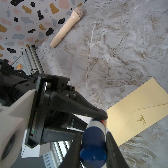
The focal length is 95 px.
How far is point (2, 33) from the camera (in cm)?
49.9
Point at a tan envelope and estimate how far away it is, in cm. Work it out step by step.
Location: (142, 110)
Edges: (108, 129), (166, 92)
Size in pixels = √((166 - 108)² + (129 - 92)²) = 69 px
True size ≈ 22.0 cm
Distance from the camera = focal length · true size / size in pixels = 95 · 22.0 / 69 = 30.3 cm
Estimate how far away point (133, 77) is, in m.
0.34
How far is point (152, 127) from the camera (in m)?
0.29
